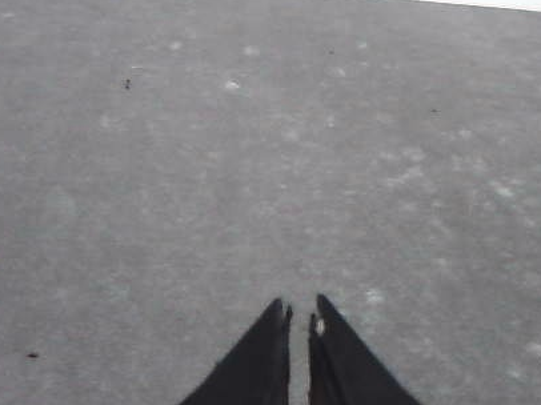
Q: For this image, determine the depth of the spot at pixel (180,107). Use mm. No need to be exact. Spell it out.
A: four hundred thirty-six millimetres
Q: Say how much deeper the spot at pixel (84,128) sits than the spot at pixel (72,380). Use mm. No need to be exact. Spell it out.
A: one hundred fifty-three millimetres
Q: Estimate how far from the lens the spot at pixel (407,96) is. Use mm. No need to be exact. Spell it out.
A: four hundred ninety-five millimetres
Q: what is distance of the spot at pixel (125,76) to the camera
Use mm. No need to be exact. Spell it out.
A: four hundred sixty-six millimetres
